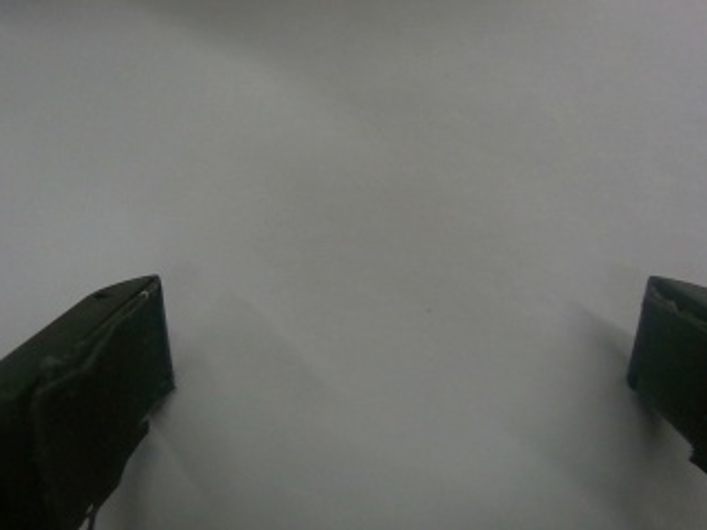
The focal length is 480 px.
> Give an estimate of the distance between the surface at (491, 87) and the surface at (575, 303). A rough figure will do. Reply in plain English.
The vector from the surface at (491, 87) to the surface at (575, 303) has a length of 3 inches.
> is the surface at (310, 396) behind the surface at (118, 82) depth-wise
no
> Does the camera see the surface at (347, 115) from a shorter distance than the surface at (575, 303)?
no
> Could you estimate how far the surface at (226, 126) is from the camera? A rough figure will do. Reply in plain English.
In this image, the depth of the surface at (226, 126) is roughly 5 inches.
